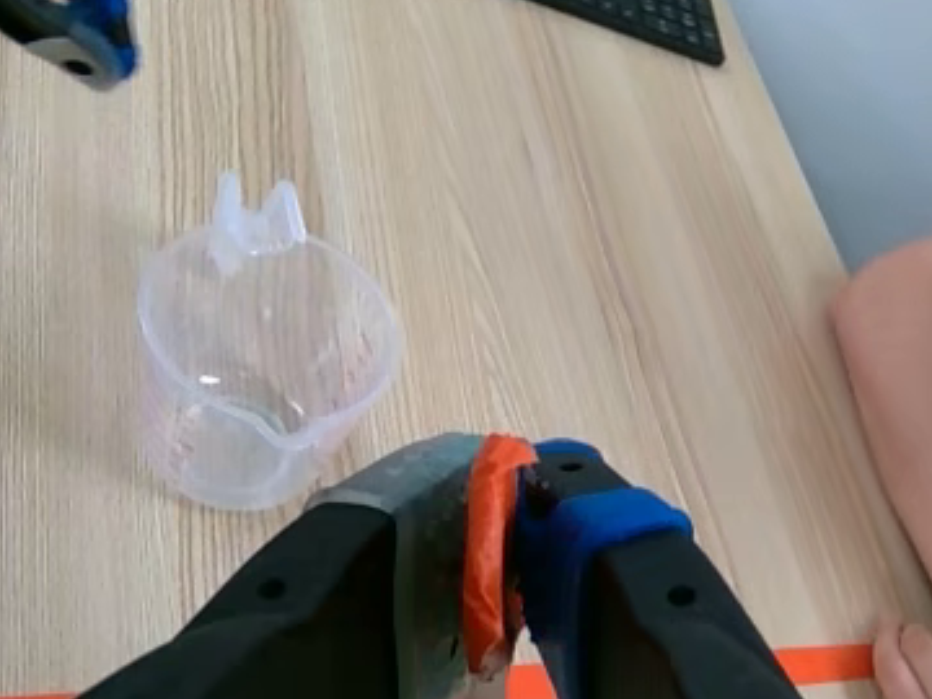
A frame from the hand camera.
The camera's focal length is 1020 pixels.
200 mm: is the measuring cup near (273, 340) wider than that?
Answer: no
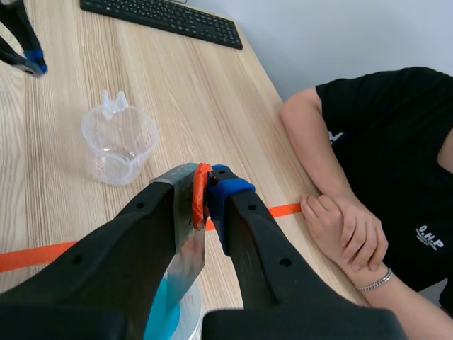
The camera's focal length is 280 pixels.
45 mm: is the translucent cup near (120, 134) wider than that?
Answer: yes
